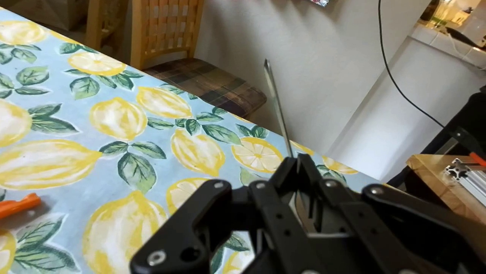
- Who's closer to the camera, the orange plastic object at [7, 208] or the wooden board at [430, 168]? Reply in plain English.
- Of the orange plastic object at [7, 208] and the wooden board at [430, 168], nearest the camera position is the orange plastic object.
